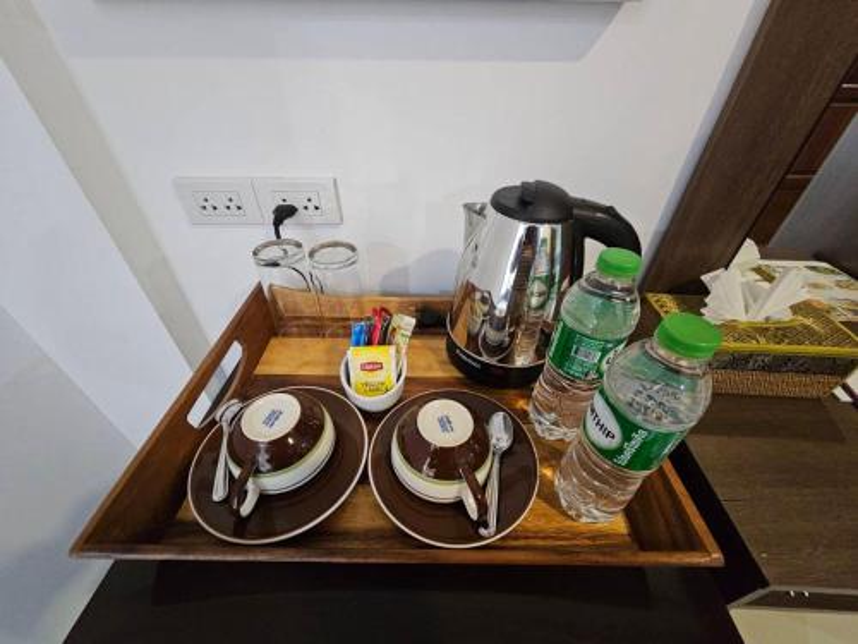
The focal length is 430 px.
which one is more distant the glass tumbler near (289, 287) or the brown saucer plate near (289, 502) The glass tumbler.
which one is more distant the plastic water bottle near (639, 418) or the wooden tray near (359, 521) The wooden tray.
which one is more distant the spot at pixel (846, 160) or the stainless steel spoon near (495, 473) The spot at pixel (846, 160).
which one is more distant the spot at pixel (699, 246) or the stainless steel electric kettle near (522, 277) The spot at pixel (699, 246).
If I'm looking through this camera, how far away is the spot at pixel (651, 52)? 37.7 cm.
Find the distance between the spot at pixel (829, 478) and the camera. 36.7 cm.
